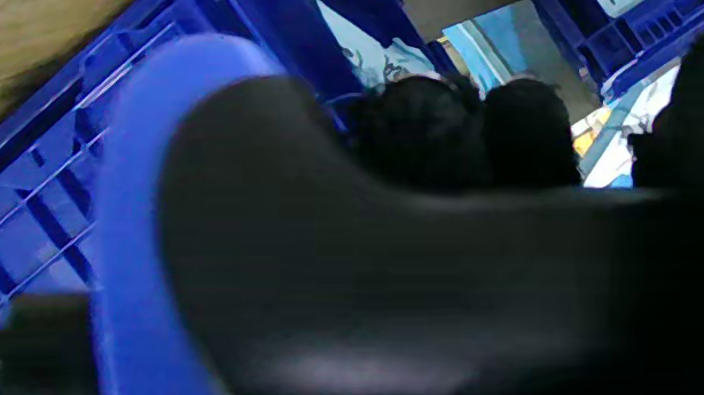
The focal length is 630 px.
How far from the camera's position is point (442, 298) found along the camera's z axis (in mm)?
75

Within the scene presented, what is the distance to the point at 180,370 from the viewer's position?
0.077 metres

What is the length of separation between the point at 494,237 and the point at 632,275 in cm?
1.9

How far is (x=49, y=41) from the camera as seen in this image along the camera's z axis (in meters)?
0.341

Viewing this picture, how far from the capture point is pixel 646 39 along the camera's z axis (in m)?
0.472

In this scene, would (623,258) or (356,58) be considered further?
(356,58)

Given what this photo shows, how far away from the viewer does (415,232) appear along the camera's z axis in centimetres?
7.8

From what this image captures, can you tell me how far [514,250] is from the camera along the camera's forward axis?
77 millimetres

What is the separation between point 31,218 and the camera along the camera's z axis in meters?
0.331

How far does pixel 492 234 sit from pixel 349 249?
17 millimetres

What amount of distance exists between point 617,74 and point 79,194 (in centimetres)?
41.1

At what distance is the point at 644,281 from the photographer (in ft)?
0.250

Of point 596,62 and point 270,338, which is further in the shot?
point 596,62

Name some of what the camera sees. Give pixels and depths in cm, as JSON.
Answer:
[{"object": "scanner", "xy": [361, 302], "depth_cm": 7.5}]

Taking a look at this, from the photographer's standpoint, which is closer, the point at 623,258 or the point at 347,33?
the point at 623,258

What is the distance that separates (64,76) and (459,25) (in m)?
0.435

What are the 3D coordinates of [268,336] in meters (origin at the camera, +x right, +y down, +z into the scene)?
(-0.008, 0.015, 0.075)

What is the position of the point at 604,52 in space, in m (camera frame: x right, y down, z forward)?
(0.210, -0.121, 0.487)
